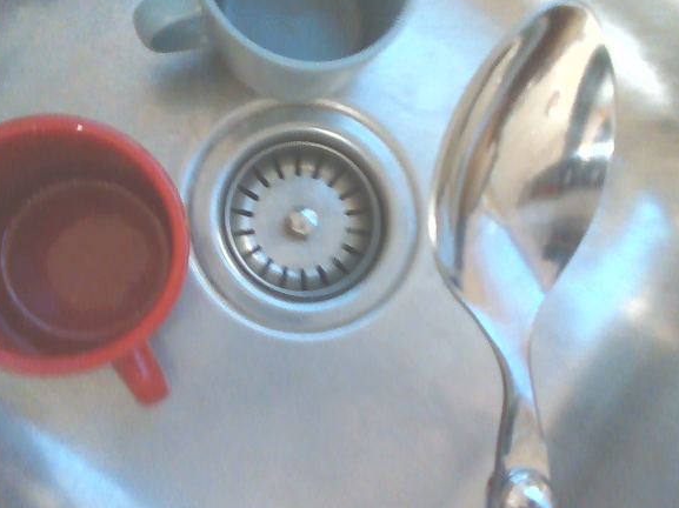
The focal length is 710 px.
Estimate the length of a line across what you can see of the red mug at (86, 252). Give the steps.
Physical span ≈ 9.3 cm
Edge pixels: (86, 119), (86, 369)
Span in the image = 369 - 119 = 250 px
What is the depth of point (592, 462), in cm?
34.5
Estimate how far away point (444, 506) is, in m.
0.35
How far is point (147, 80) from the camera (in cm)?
34.4
